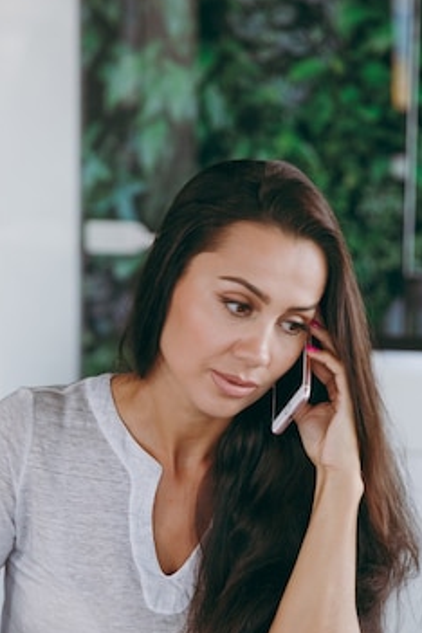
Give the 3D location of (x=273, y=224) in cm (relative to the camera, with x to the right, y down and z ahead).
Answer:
(7, -11, 182)

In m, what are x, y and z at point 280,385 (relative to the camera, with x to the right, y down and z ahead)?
(0.09, 0.08, 1.94)

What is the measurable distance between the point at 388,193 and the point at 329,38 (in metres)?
0.33

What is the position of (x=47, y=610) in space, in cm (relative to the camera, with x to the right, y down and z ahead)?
(-19, 34, 182)

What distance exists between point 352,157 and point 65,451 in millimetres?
1501

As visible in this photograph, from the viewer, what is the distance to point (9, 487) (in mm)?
1836

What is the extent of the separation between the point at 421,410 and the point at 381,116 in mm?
597

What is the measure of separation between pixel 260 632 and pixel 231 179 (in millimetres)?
529

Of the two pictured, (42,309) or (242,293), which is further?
(42,309)

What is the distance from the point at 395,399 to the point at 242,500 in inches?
52.5

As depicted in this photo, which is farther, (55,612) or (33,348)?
(33,348)

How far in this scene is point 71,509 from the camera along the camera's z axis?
6.07 feet

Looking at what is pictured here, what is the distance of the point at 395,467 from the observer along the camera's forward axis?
6.24 feet

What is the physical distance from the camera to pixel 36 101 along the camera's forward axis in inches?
130

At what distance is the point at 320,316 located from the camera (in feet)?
6.13

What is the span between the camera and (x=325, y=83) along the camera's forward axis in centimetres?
322

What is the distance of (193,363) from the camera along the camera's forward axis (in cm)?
182

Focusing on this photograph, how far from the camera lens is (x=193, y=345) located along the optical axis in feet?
5.95

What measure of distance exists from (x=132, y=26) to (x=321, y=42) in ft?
1.30

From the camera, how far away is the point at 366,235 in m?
3.23

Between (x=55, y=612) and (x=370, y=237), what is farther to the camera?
(x=370, y=237)
